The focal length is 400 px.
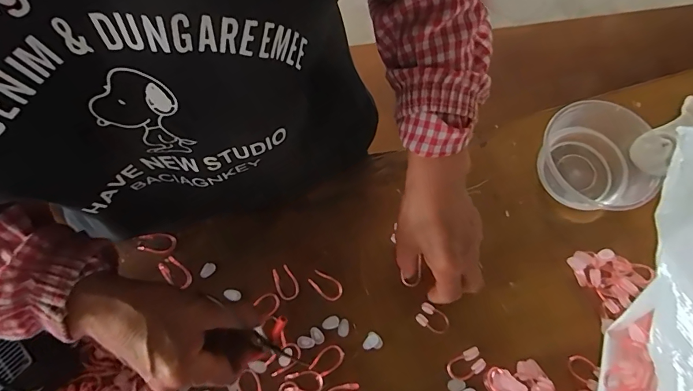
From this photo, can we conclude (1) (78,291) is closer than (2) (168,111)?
No

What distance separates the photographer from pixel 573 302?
41.8 cm

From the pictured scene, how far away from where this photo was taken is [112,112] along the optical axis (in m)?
0.192

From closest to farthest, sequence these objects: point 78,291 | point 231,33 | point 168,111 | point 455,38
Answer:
point 231,33
point 168,111
point 78,291
point 455,38

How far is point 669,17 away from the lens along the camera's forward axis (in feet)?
2.817

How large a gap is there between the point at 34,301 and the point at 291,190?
0.239m

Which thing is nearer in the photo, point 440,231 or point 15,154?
point 15,154

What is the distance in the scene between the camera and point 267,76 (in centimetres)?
20.0

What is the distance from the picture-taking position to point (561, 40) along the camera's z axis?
2.759 ft

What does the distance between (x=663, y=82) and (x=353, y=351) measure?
19.04 inches

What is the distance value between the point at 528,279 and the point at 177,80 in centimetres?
38.7

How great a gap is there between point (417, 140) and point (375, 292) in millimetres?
175

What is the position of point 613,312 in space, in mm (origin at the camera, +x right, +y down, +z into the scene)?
(268, 117, 406)

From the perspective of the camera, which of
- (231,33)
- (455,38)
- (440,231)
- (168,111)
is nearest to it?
(231,33)

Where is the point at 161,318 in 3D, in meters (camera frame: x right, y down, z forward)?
(-0.130, 0.087, 0.285)

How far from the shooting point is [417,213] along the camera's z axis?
34.5 centimetres

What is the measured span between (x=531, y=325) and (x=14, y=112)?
44.1cm

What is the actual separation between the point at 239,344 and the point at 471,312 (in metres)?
0.235

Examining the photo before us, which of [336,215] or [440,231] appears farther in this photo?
[336,215]

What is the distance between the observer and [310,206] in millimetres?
437

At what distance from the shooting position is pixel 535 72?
81.3 centimetres

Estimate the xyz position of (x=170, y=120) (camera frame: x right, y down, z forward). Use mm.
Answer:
(-88, -37, 201)

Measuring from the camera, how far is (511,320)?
41.5 centimetres
